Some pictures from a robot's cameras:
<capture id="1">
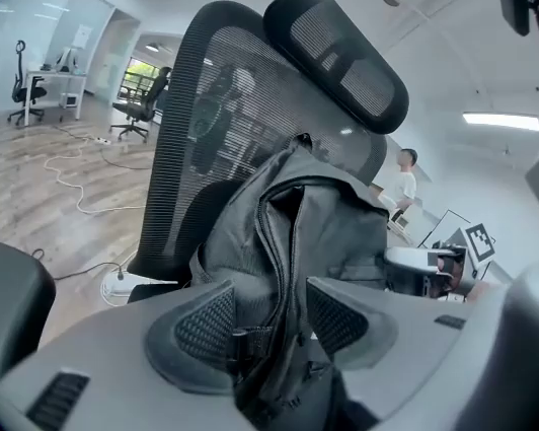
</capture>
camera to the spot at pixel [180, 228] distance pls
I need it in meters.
Approximately 0.238 meters.
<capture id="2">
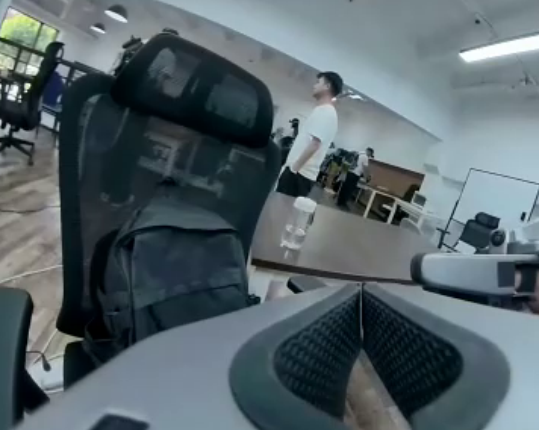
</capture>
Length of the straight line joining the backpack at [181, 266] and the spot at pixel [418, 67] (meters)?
The distance is about 4.233 meters.
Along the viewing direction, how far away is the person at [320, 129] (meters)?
It's 1.701 meters away.
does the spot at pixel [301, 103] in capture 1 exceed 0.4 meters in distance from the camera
no
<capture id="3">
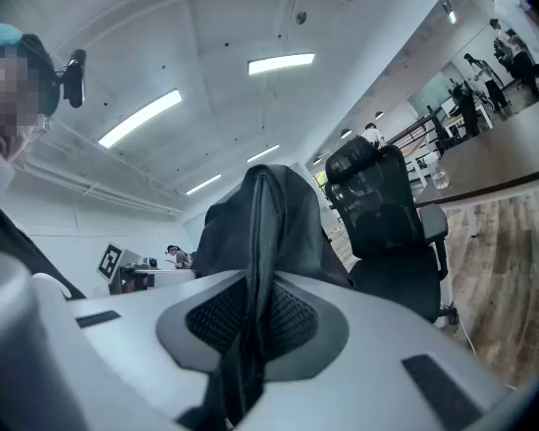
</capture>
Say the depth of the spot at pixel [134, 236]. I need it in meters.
That's 2.811 meters.
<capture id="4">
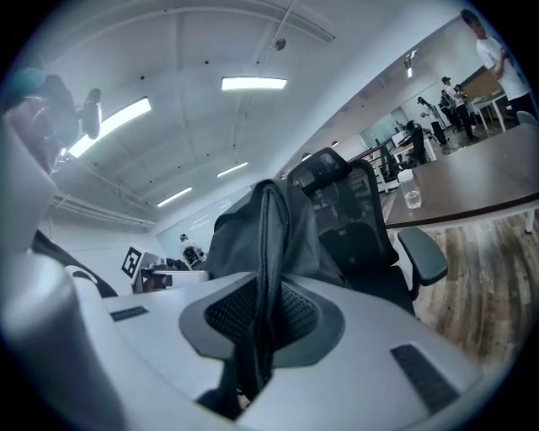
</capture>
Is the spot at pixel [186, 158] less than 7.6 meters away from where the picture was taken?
yes
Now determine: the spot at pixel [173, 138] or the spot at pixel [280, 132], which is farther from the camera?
The spot at pixel [280, 132] is further away.
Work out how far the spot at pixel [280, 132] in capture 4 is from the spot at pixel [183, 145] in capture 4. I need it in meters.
Approximately 3.116 meters.
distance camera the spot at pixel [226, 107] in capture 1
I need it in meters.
0.196 meters, roughly.
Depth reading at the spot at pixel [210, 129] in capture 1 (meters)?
Roughly 0.199 meters.
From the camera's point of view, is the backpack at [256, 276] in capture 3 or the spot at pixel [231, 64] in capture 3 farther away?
The spot at pixel [231, 64] in capture 3 lies farther out.
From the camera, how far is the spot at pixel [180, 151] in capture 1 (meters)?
Roughly 0.192 meters from the viewpoint.
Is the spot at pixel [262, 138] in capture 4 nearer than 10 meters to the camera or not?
yes
